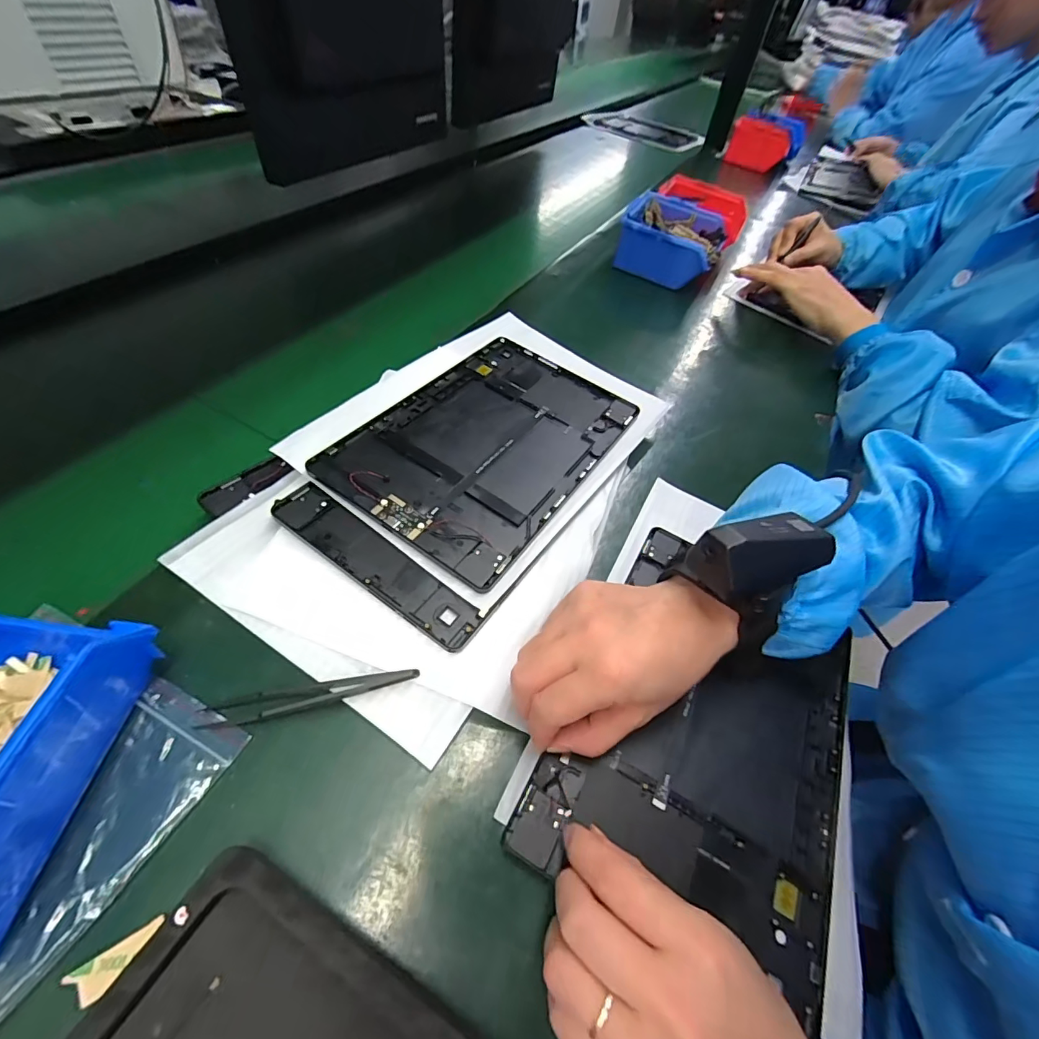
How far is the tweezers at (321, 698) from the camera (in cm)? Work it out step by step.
Edge pixels: (203, 716), (419, 676)
Real size across the view ≈ 12.0 cm
Size in the image = √((419 - 203)² + (716 - 676)²) = 220 px
Focal length ≈ 460 px
Depth = focal length × real size / size in the image = 460 × 12.0 / 220 = 25.1 cm
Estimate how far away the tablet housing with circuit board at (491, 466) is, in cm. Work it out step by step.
Edge pixels: (541, 356), (393, 534)
Real size across the view ≈ 18.9 cm
Size in the image = √((541 - 393)² + (534 - 356)²) = 231 px
Depth = focal length × real size / size in the image = 460 × 18.9 / 231 = 37.6 cm
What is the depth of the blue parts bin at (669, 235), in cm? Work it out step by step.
Edge pixels: (621, 220), (720, 255)
Real size across the view ≈ 14.7 cm
Size in the image = √((720 - 621)² + (255 - 220)²) = 105 px
Depth = focal length × real size / size in the image = 460 × 14.7 / 105 = 64.4 cm
